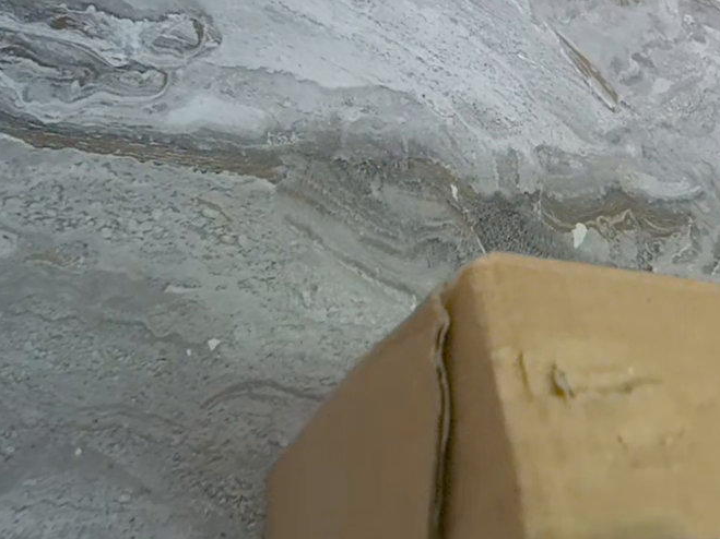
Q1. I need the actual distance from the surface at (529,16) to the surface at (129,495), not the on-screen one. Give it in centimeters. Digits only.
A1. 26.5

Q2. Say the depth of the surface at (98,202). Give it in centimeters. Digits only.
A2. 28.5

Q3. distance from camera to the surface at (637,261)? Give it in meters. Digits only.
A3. 0.332

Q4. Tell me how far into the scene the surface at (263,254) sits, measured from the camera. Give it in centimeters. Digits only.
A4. 29.1

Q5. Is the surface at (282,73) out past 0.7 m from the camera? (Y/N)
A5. N

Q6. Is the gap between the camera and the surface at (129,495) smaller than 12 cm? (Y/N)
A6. N

